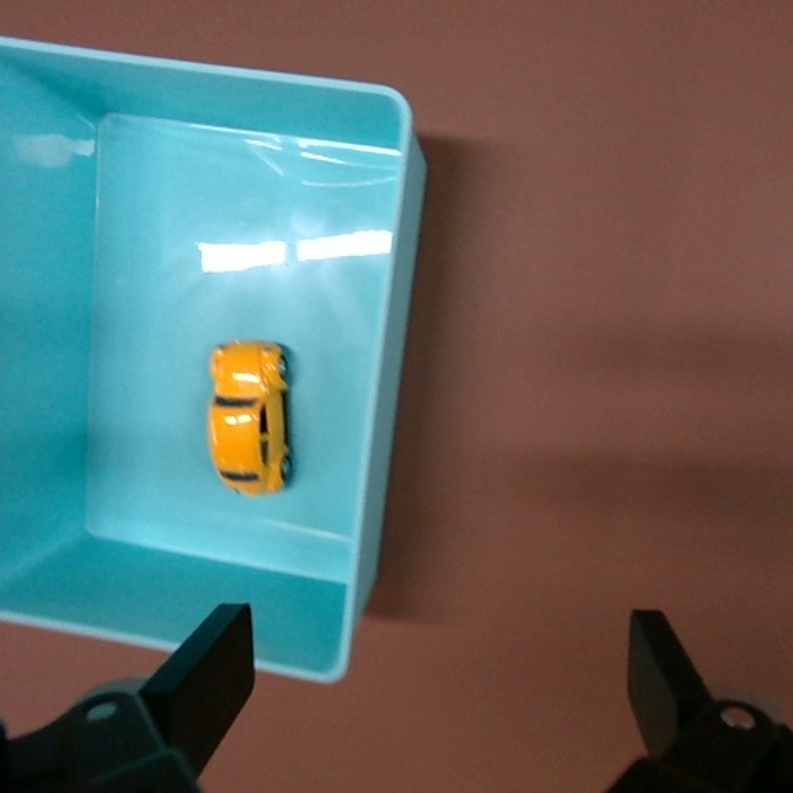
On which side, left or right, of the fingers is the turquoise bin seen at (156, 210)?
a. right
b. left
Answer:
b
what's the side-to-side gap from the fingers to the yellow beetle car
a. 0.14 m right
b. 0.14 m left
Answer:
b
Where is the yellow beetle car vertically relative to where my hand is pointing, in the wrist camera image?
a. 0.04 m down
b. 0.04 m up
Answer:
b
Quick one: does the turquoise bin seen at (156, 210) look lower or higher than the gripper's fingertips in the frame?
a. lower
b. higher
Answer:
b
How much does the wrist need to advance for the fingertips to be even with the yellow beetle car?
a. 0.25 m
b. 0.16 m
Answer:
a
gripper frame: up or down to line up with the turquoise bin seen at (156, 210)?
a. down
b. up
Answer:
b
